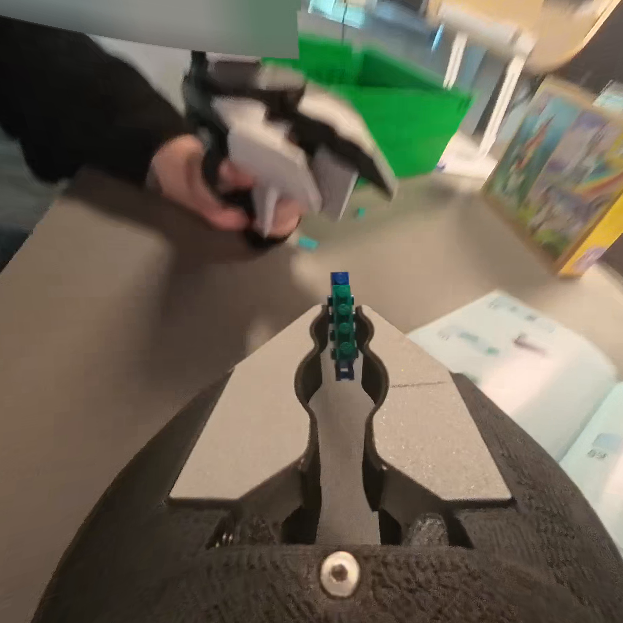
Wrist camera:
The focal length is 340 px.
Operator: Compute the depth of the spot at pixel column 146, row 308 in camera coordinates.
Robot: Approximately 23.0 cm.
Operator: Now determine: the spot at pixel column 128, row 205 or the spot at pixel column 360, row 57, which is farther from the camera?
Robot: The spot at pixel column 360, row 57.
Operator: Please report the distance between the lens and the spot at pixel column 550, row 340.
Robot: Approximately 26.2 cm.
